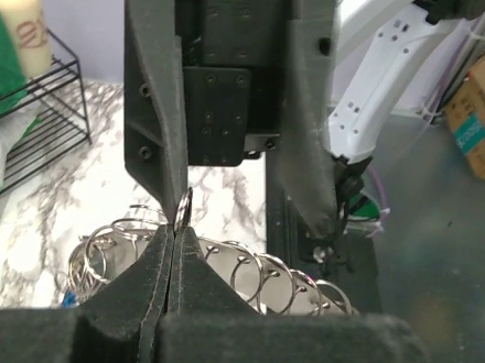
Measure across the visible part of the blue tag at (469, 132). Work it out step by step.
Real span ≈ 5.7 cm
Endpoints: (456, 143), (481, 123)
Apparent span = sqrt((481 - 456)^2 + (143 - 123)^2) = 32 px
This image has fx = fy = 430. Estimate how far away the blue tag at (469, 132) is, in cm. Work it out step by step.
Distance = focal length * real span / apparent span = 430 * 5.7 / 32 = 76.6 cm
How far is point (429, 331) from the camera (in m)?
0.567
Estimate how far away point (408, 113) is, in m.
0.859
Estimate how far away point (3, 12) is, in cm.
52.9
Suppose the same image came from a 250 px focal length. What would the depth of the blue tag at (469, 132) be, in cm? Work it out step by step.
Distance = focal length * real span / apparent span = 250 * 5.7 / 32 = 44.5 cm
